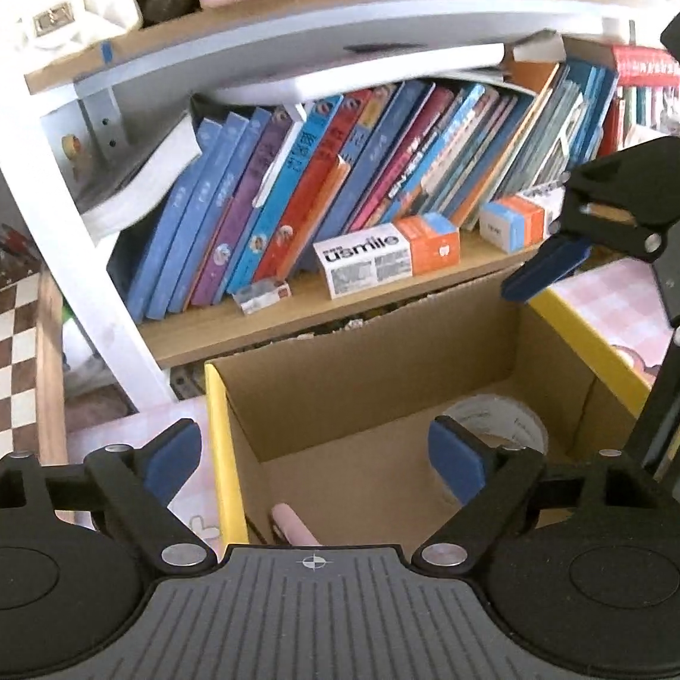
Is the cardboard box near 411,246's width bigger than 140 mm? no
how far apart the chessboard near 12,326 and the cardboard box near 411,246 The vector from the chessboard near 12,326 to the cardboard box near 411,246 has a length of 403 mm.
